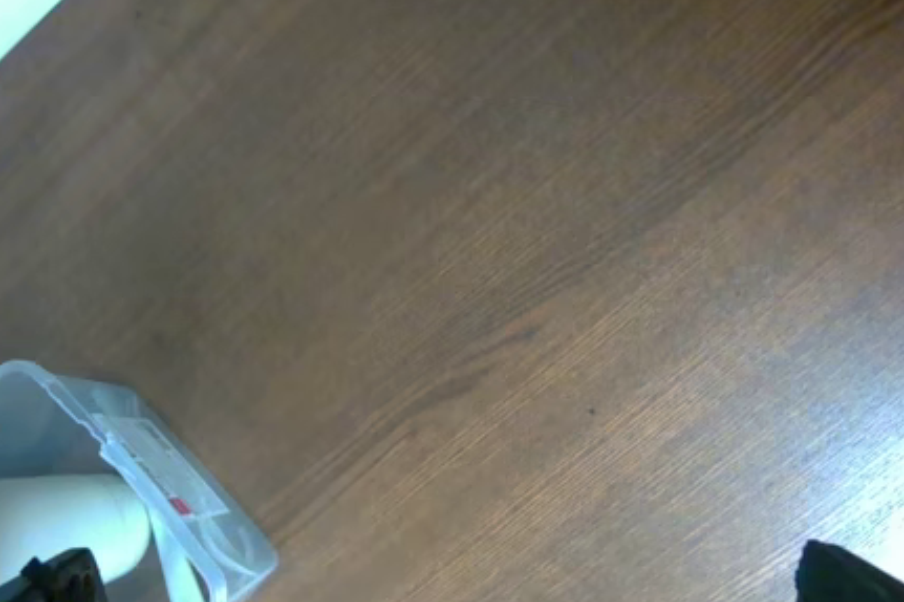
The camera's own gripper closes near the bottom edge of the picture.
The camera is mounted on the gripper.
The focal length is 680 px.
Determine the axial distance between the fingertips and the container at (45, 424). (in centimeters)
Answer:
About 28.9 cm.
Does the container at (45, 424) lie on the left-hand or right-hand side of the gripper?
Answer:
Left.
